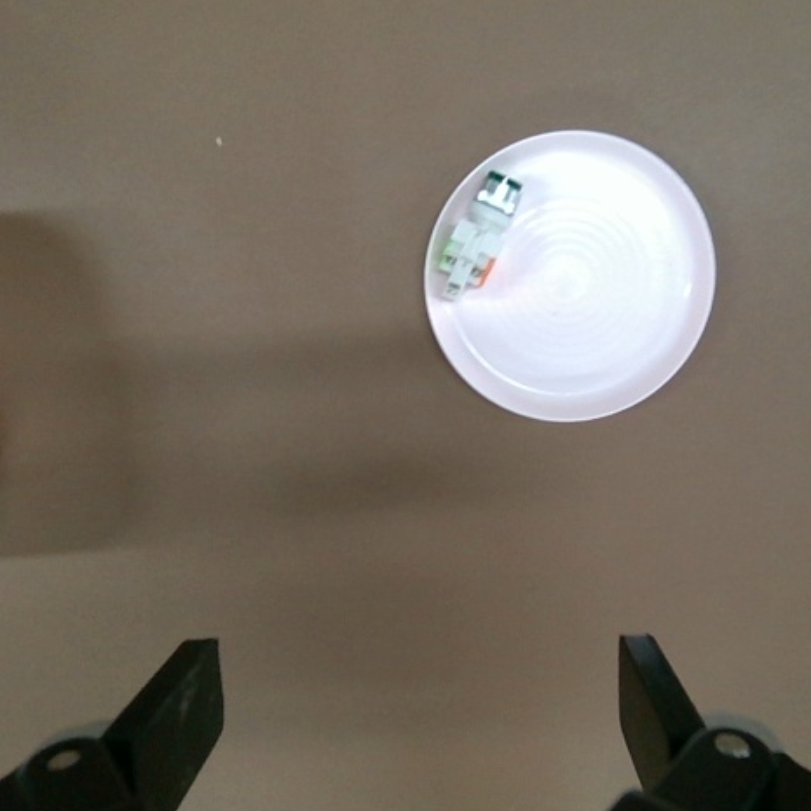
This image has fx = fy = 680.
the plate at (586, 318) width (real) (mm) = 185
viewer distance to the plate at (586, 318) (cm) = 45.1
